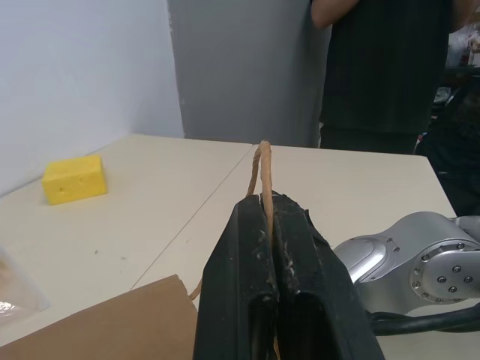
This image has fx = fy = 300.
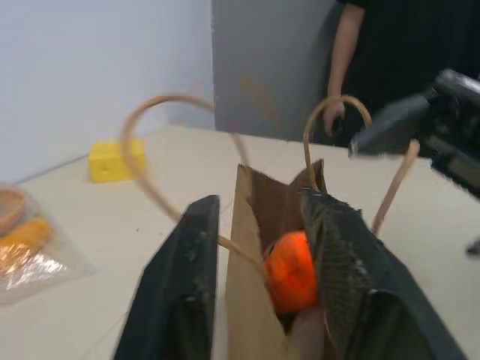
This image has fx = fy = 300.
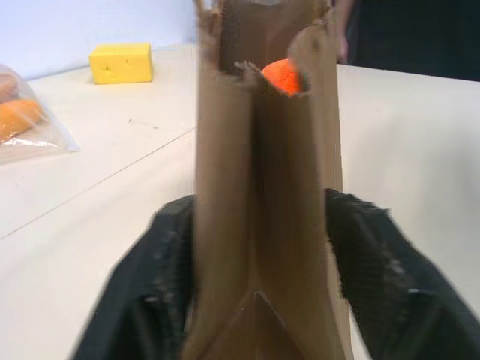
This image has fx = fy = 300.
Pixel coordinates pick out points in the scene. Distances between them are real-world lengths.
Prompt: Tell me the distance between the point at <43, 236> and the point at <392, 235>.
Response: 243 mm

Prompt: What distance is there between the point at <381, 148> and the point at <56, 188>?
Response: 339 mm

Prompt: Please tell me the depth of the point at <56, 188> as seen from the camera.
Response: 275 mm

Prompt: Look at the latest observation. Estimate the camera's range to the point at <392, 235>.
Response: 68 mm

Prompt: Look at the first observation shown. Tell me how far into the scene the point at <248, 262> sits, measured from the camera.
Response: 61 mm

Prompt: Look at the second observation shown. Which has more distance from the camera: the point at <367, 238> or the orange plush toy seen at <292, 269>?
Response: the orange plush toy seen at <292, 269>

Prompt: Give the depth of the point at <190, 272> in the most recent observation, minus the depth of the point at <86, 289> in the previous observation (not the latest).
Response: -252 mm

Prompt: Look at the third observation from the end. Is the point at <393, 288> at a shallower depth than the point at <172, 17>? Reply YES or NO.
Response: YES

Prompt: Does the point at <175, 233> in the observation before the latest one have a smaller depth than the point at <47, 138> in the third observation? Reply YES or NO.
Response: YES

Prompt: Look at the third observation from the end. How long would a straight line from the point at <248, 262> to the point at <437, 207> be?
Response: 513 mm

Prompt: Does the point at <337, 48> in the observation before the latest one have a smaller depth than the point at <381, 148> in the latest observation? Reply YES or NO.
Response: NO

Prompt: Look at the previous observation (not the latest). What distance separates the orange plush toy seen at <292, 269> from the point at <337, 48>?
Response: 880 mm

